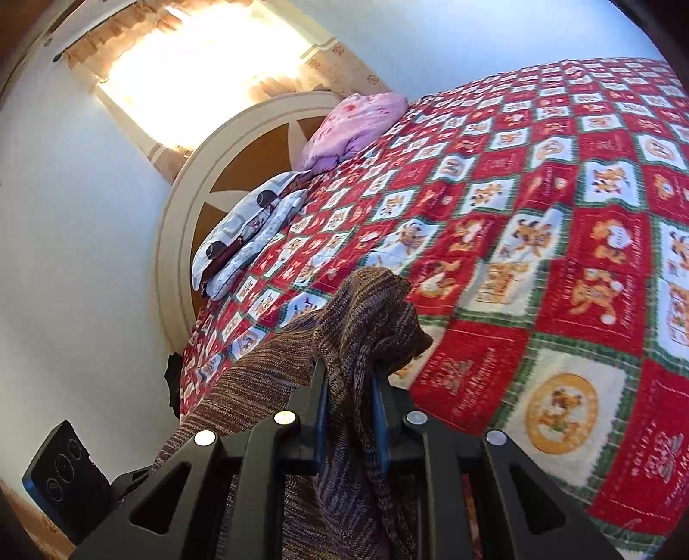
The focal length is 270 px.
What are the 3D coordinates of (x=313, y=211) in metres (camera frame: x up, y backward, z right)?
(0.257, -0.769, -0.103)

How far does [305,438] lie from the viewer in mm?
72

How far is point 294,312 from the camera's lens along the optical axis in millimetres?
417

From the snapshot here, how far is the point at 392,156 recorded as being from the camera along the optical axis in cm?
66.7

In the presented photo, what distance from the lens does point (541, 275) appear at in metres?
0.182

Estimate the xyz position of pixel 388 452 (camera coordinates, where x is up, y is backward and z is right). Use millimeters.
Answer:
(-44, -65, 12)

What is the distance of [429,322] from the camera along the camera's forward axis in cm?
24.6

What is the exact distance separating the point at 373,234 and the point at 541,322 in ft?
1.004

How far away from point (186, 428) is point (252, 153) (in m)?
1.312

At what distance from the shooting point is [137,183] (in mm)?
862

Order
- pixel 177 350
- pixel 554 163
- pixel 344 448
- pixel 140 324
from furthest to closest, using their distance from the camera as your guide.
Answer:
pixel 177 350
pixel 140 324
pixel 554 163
pixel 344 448

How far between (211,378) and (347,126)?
1.086 meters

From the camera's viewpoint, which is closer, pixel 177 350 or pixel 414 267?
pixel 414 267

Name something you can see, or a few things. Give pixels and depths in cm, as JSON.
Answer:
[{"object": "pink pillow", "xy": [353, 124], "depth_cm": 98.3}, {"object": "patterned pillow", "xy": [249, 233], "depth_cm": 87.6}, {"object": "round headboard", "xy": [206, 181], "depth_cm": 102.4}]

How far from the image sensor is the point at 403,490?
8.2cm

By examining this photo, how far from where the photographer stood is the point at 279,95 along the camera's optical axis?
1.120 m

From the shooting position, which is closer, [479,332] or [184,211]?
[479,332]

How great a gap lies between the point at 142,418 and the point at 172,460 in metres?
1.349
